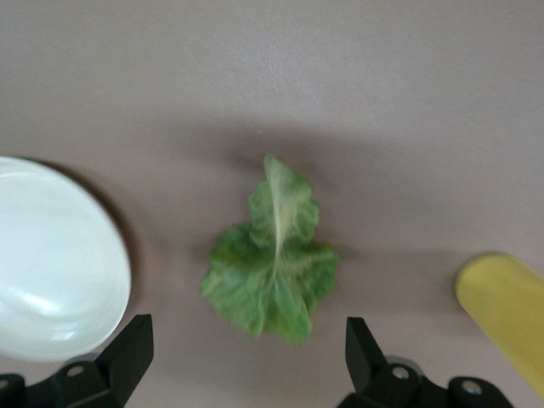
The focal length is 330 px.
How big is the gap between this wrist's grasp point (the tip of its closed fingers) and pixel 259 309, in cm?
13.8

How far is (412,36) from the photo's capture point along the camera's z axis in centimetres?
24.6

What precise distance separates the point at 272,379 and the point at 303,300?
4.34 inches

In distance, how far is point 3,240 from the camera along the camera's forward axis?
30.6cm

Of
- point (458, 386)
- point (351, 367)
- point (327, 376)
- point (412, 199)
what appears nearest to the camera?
point (458, 386)

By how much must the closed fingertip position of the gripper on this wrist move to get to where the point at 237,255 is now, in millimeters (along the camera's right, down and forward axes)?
(-21, -16, 126)

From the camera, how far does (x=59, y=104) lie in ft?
0.901

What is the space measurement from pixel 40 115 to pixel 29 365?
0.270 meters

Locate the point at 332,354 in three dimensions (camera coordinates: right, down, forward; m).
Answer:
(0.059, 0.149, 0.329)

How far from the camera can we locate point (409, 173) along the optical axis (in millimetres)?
275

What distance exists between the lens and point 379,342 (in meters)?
0.322

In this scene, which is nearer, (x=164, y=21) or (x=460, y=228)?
(x=164, y=21)

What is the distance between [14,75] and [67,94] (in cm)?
4.5

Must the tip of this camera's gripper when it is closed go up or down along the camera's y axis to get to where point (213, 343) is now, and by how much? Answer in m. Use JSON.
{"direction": "down", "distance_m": 0.081}

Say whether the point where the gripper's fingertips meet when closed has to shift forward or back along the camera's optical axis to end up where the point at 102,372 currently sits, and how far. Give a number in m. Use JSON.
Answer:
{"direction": "back", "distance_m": 0.051}

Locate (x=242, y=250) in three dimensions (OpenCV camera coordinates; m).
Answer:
(-0.028, 0.040, 0.291)

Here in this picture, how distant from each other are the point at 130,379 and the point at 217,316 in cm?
20.2

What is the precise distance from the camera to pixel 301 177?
27.6 centimetres

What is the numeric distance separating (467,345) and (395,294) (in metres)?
0.092

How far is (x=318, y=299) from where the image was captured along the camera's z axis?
0.998ft

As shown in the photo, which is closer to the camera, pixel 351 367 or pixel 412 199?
pixel 351 367

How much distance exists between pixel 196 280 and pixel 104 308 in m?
0.093

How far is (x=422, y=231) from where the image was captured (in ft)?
0.945

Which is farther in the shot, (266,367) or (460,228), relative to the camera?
(266,367)

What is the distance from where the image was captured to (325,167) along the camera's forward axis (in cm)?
27.7

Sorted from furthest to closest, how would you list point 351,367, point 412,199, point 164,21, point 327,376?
point 327,376 → point 412,199 → point 164,21 → point 351,367

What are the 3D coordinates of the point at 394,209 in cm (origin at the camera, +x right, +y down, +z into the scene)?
(10.4, 0.4, 28.4)
